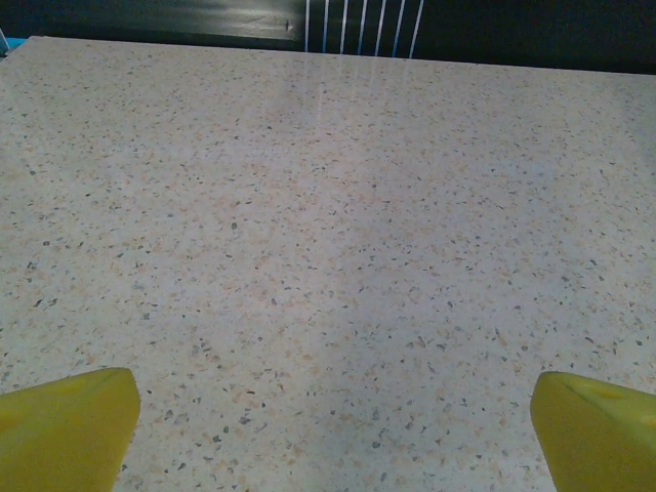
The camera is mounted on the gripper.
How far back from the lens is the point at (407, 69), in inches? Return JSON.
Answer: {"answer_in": 15.4}
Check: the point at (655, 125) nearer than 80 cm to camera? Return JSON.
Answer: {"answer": true}
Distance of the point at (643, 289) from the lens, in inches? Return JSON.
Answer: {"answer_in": 8.8}
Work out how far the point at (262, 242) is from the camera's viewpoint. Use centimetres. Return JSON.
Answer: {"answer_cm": 22.6}
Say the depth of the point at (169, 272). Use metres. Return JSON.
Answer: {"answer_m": 0.208}
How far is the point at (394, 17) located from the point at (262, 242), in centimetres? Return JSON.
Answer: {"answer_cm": 30.3}
